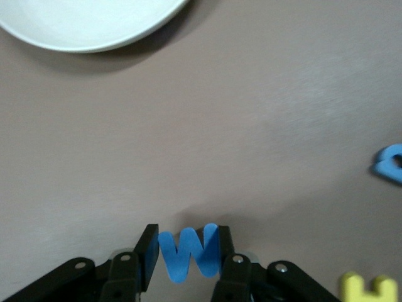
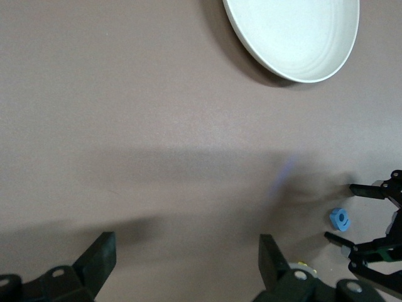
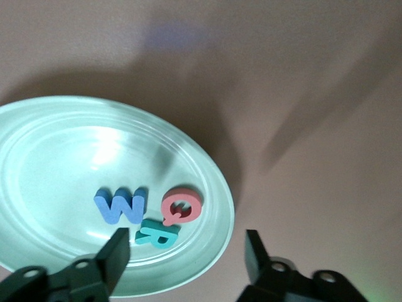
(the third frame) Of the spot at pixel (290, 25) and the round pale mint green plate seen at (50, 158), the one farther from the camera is the round pale mint green plate seen at (50, 158).
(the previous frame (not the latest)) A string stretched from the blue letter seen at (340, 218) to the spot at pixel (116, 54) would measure 338 millimetres.
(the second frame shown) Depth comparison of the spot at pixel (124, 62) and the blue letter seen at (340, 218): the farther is the blue letter seen at (340, 218).
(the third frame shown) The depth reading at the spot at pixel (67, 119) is 154 millimetres.
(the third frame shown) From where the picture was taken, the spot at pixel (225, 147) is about 178 millimetres away.
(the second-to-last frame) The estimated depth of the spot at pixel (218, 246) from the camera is 250 millimetres.
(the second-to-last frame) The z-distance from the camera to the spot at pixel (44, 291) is 94 millimetres.
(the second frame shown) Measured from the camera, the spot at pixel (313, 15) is 298 millimetres away.
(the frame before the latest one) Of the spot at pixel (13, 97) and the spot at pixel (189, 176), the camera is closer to the spot at pixel (13, 97).
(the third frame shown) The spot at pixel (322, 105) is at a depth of 164 millimetres.
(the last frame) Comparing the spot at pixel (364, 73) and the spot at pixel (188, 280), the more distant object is the spot at pixel (188, 280).
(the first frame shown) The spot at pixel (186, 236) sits 151 millimetres from the camera.
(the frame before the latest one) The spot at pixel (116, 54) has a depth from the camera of 200 millimetres.
